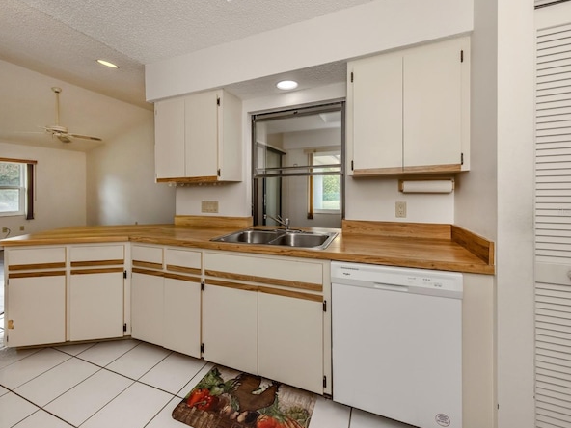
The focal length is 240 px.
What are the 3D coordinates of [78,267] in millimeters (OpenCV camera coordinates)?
(-1598, 411, 1890)

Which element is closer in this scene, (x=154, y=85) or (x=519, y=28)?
(x=519, y=28)

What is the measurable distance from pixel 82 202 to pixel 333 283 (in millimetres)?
7397

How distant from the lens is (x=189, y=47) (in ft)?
6.75

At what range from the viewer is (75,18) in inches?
67.8

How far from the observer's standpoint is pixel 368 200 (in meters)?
1.94

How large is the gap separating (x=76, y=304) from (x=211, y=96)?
6.55ft

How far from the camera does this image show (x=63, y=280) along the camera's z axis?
6.14 feet

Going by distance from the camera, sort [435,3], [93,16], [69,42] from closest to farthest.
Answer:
[435,3]
[93,16]
[69,42]

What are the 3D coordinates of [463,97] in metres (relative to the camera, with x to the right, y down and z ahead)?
(1.05, -0.68, 1.42)

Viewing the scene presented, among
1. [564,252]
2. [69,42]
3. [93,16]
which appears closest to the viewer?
[564,252]

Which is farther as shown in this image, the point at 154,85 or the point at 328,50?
the point at 154,85

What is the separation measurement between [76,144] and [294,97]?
609cm

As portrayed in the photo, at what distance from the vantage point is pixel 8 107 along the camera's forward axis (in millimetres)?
3729

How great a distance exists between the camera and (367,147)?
64.7 inches

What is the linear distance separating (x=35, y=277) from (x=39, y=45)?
1992 millimetres

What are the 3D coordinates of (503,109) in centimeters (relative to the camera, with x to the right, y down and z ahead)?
(95, -46, 106)

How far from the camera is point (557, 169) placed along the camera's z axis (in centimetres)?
101

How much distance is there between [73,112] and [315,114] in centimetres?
432

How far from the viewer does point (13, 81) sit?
306cm

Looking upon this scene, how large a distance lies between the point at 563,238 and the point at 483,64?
0.90m

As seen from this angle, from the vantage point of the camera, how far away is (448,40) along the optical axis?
1447 millimetres

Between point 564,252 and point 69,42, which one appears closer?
point 564,252
